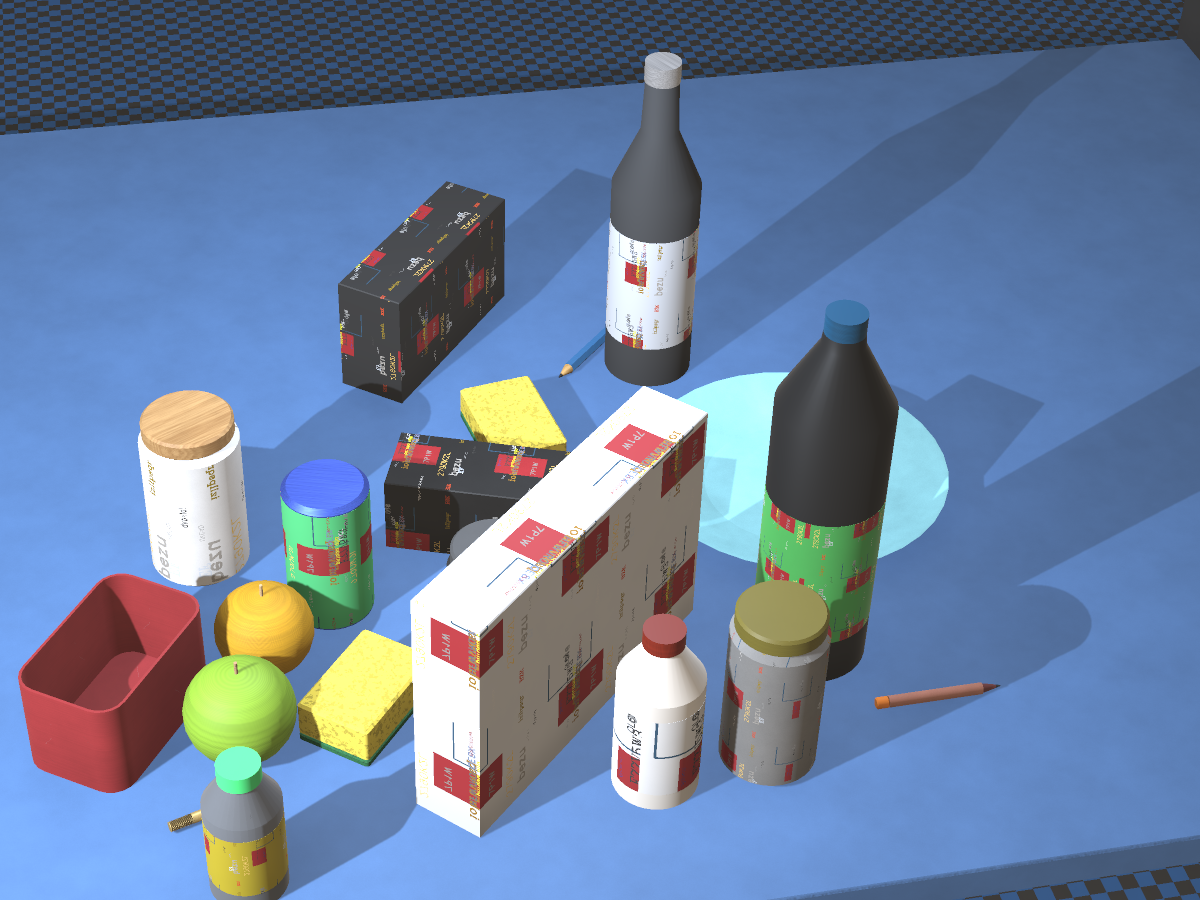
how far is it the jar @ (193, 488) to the bottle @ (658, 717) Answer: Approx. 0.4 m
Depth reading at the jar @ (193, 488)? Answer: Approx. 1.7 m
Measure how far the point at (61, 759) and the box @ (422, 291) are from each other. Answer: Approx. 0.5 m
depth from camera for the box @ (422, 291) Answer: Approx. 1.9 m
Figure out whether the bottle @ (658, 717) or the point at (936, 378) is nearer the camera. Answer: The bottle @ (658, 717)
